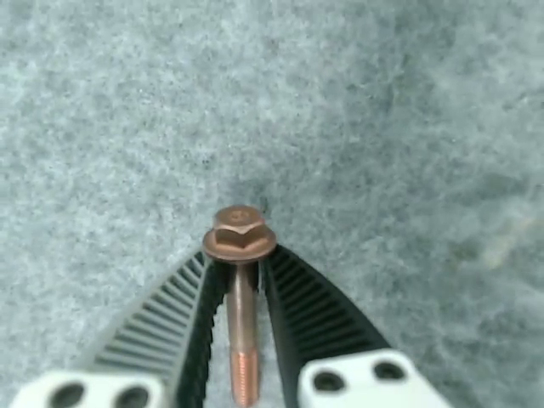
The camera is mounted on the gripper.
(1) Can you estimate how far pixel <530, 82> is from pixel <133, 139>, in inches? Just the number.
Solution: 5.5
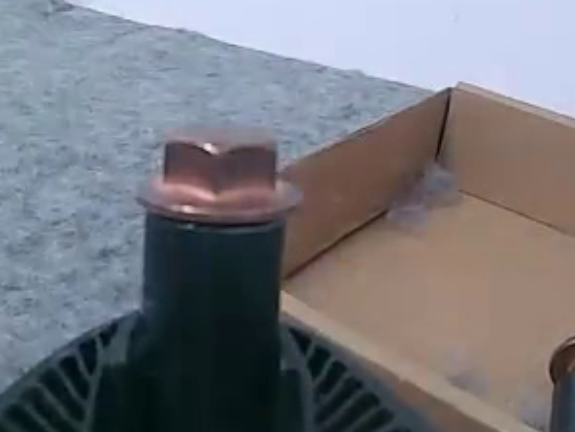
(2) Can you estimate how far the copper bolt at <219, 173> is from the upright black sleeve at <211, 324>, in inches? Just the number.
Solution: 0.8
